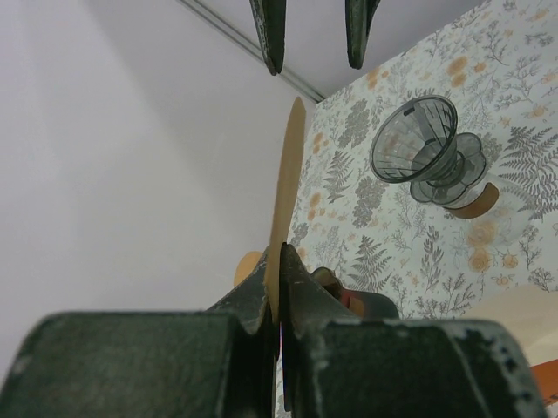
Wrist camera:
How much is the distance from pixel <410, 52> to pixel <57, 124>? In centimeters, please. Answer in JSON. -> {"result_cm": 77.7}
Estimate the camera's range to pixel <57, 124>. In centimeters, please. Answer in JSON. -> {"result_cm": 66.5}
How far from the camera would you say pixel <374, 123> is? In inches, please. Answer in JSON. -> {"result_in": 30.9}
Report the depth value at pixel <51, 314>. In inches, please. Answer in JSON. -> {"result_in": 24.0}
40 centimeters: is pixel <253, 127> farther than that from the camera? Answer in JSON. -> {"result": true}
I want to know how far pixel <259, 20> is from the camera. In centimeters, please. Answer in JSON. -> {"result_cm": 14.6}
